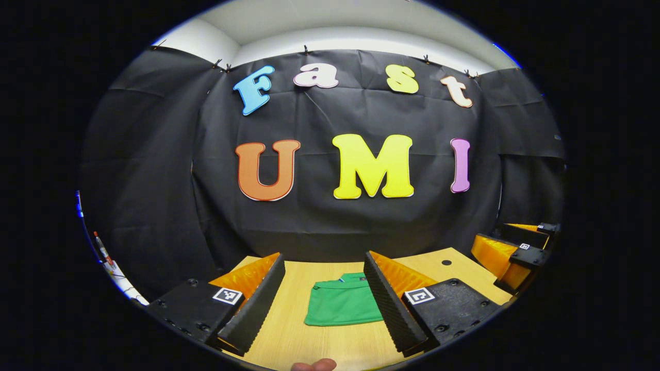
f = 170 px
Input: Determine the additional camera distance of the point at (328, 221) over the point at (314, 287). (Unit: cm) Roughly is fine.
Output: Around 15cm
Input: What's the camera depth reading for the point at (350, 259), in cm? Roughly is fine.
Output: Around 67cm
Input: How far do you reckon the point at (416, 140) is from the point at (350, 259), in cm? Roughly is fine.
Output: Around 67cm
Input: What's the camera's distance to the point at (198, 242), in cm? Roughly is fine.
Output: Around 59cm
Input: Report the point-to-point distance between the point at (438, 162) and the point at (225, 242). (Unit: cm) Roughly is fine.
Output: Around 112cm
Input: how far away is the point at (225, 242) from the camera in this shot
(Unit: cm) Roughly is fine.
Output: Around 67cm
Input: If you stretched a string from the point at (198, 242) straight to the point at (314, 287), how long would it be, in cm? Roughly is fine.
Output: Around 62cm
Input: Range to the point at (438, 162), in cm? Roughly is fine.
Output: Around 62cm
